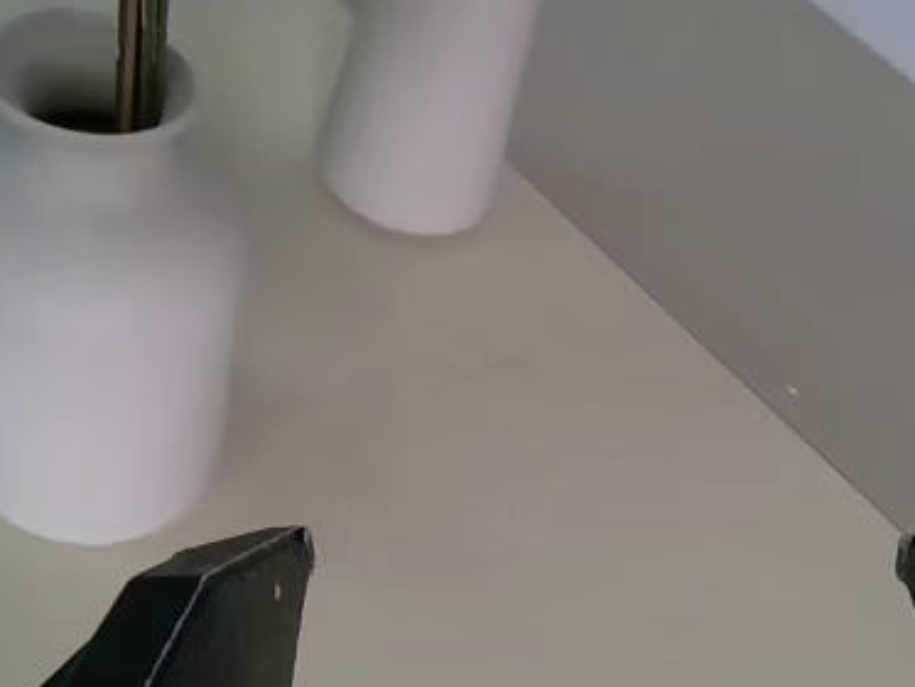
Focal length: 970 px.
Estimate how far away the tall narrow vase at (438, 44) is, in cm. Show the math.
Real size ≈ 7.2 cm
Edges: (357, 24), (524, 65)
Size in pixels = √((524 - 357)² + (65 - 24)²) = 172 px
Depth = focal length × real size / size in pixels = 970 × 7.2 / 172 = 40.6 cm
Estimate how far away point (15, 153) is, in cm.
21.6
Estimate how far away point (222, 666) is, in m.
0.077
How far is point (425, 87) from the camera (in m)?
0.383
